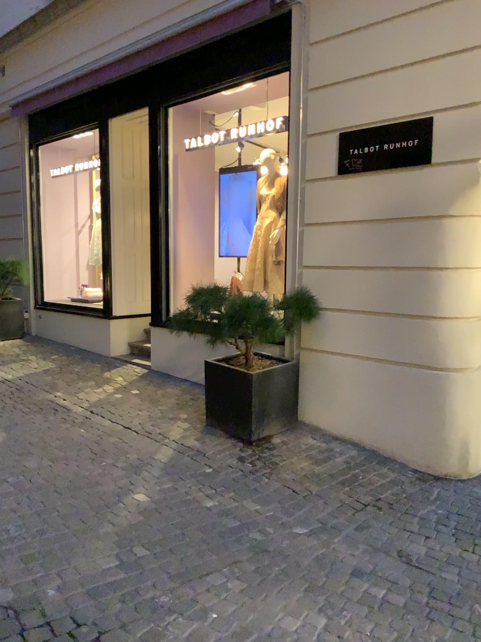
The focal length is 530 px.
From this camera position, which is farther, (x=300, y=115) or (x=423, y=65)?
(x=300, y=115)

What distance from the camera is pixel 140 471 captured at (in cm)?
369

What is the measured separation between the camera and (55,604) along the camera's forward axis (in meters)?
2.21

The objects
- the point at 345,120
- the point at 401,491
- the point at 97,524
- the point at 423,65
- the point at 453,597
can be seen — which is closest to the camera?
the point at 453,597

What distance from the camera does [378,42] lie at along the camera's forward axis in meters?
4.13

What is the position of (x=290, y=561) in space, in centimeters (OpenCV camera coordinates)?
(26, 126, 270)

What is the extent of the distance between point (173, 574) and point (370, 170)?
3262 millimetres

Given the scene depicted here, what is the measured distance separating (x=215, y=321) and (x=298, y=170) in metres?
1.60

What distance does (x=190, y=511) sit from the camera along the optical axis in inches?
124

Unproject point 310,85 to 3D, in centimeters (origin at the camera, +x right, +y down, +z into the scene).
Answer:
(62, -199, 461)

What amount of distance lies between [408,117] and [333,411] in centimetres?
246

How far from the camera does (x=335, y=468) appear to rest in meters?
3.93

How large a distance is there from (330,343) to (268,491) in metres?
1.55

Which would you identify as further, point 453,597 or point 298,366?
point 298,366

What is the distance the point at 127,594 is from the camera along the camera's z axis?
231 cm

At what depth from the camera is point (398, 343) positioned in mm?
4195

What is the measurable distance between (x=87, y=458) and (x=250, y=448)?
4.12 ft

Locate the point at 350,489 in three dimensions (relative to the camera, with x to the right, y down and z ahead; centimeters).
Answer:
(76, 120, 364)

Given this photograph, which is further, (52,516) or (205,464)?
(205,464)

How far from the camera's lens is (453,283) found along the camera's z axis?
388cm

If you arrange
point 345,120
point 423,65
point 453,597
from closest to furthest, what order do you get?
point 453,597 < point 423,65 < point 345,120

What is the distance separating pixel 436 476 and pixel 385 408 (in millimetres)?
629

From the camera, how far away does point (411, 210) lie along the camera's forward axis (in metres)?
4.05
